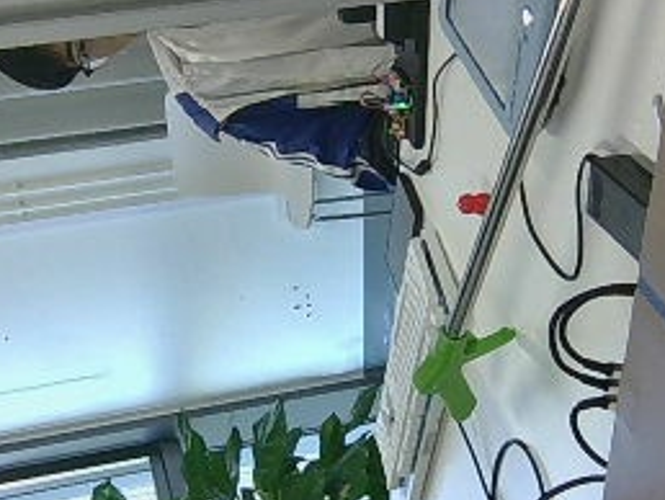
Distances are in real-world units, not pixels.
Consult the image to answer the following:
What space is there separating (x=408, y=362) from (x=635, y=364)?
2.213ft

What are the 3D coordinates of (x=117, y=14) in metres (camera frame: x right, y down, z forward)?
(-0.095, -0.104, 0.529)

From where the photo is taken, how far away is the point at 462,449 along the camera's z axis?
1.386 m

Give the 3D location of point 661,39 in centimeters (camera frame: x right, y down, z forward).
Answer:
(22.0, -14.1, 80.9)

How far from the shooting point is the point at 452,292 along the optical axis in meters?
1.294

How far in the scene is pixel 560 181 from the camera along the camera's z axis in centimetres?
99.3

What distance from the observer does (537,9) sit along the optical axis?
917mm

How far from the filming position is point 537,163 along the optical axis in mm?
1042

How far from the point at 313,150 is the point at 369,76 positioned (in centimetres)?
16.8

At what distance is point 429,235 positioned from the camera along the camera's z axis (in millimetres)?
1343

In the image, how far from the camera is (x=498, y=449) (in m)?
1.266

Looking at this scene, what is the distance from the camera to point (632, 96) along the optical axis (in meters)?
0.855

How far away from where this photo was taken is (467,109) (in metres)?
1.178

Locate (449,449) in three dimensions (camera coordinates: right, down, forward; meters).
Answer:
(0.141, 0.241, 1.432)
